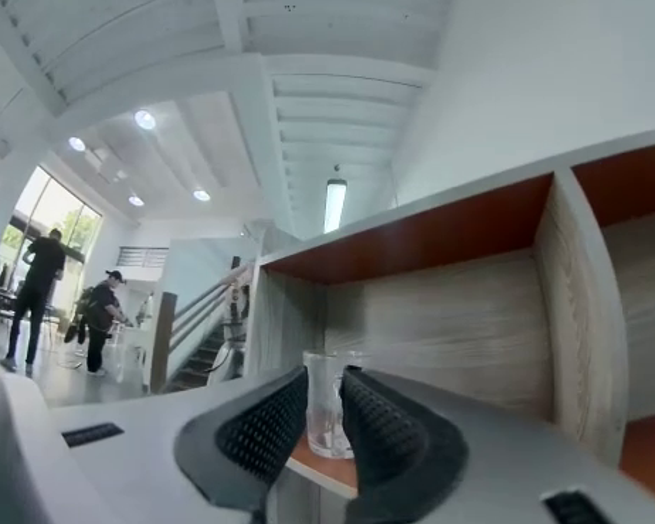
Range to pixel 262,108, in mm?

About 1320 millimetres

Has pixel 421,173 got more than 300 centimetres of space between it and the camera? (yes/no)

No

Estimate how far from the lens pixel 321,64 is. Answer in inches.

About 40.9 inches

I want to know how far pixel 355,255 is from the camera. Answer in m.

About 0.215 metres

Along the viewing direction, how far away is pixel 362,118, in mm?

About 1609 millimetres

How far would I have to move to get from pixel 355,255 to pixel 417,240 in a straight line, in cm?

About 6.4 centimetres

